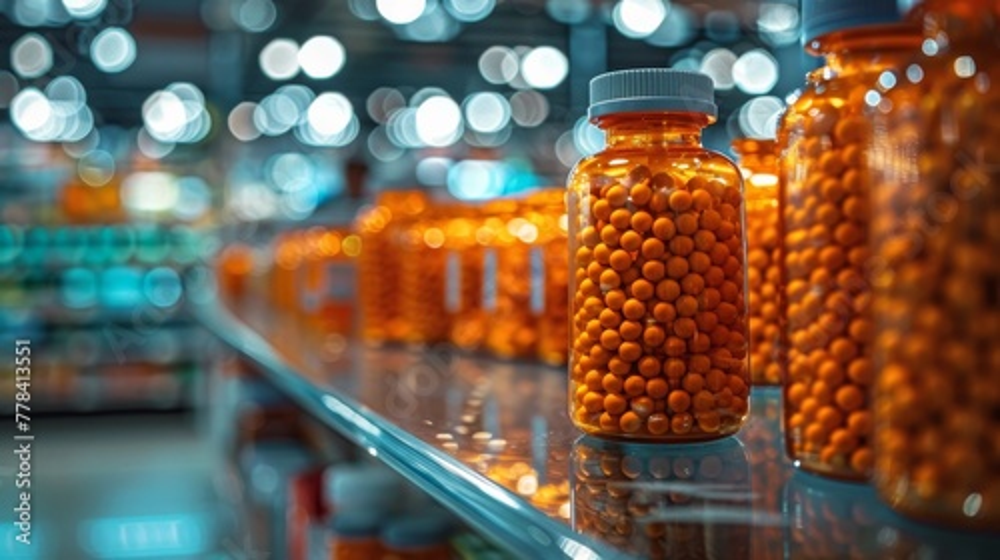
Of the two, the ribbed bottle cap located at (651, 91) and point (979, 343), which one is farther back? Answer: My answer is the ribbed bottle cap located at (651, 91).
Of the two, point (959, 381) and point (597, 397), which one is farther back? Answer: My answer is point (597, 397).
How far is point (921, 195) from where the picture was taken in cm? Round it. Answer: 36 centimetres.
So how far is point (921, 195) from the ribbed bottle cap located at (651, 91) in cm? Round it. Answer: roughly 13 centimetres
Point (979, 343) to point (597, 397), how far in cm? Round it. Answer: Close to 15 centimetres.
